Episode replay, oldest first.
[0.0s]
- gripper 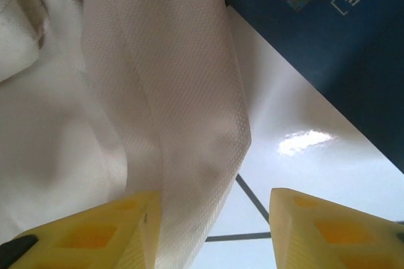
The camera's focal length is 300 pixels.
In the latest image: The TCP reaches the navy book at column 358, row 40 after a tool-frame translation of 3.5 cm to the right, 5.2 cm up and 0.4 cm forward.
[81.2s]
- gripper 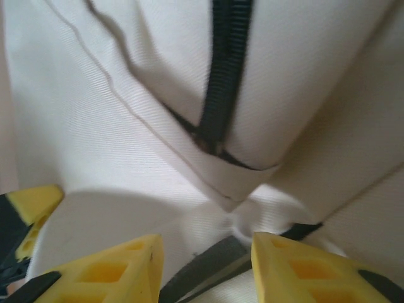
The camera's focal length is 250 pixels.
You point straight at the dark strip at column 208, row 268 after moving 0.1 cm to the right and 2.7 cm down.
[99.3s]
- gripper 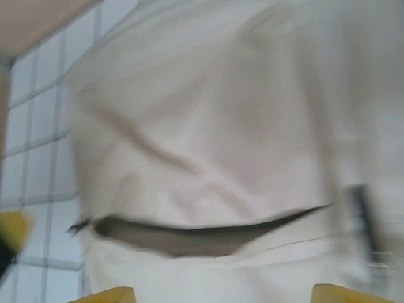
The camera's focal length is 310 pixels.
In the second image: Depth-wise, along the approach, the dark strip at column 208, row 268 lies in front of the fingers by 1.1 cm.
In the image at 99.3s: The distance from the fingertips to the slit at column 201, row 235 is 15.5 cm.
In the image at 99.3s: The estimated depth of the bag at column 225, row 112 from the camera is 23.3 cm.
